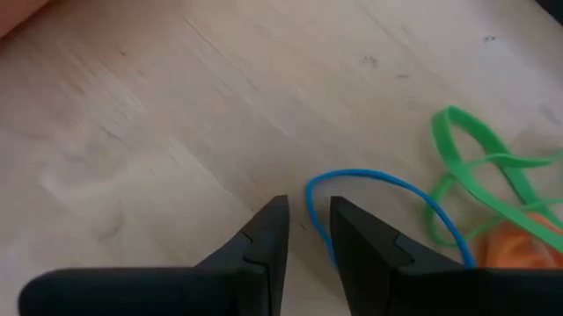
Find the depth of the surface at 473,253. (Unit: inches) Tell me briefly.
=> From where the picture was taken, the surface at 473,253 is about 4.2 in away.
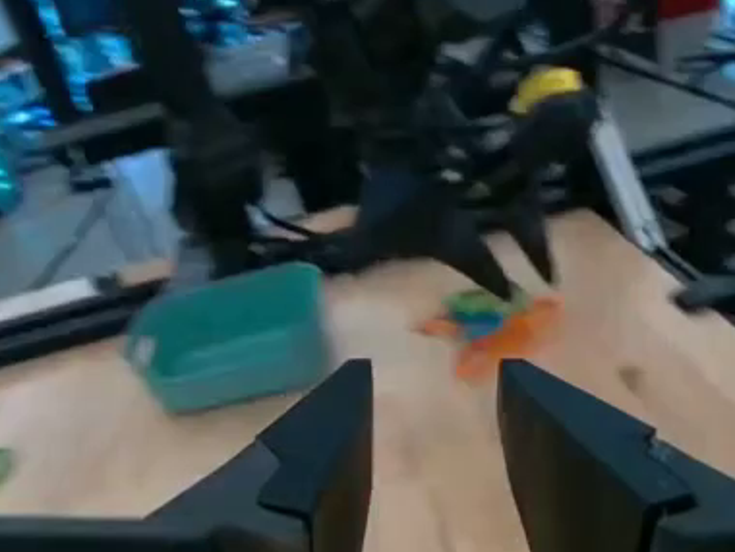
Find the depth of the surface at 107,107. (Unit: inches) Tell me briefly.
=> From where the picture was taken, the surface at 107,107 is about 37.9 in away.
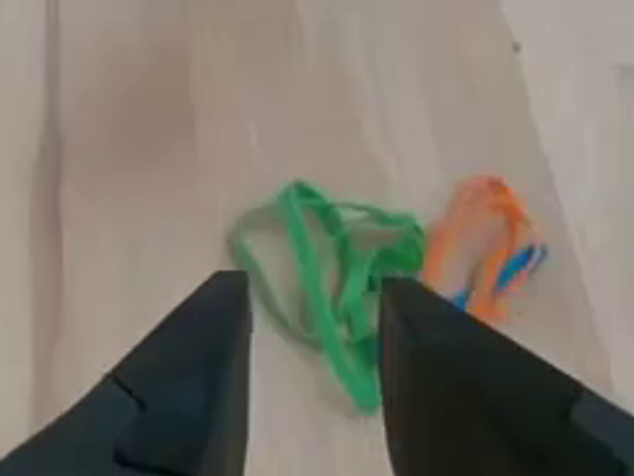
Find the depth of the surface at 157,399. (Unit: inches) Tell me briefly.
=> From where the picture was taken, the surface at 157,399 is about 2.7 in away.
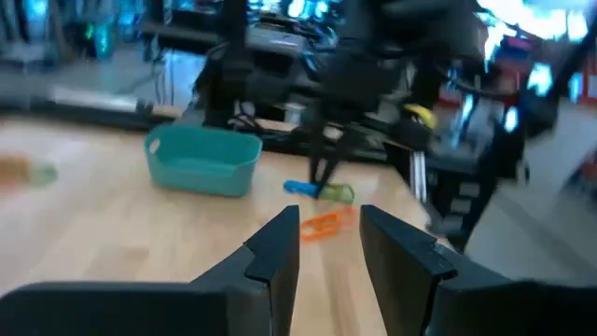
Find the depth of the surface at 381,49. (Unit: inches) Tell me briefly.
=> From where the picture was taken, the surface at 381,49 is about 10.9 in away.
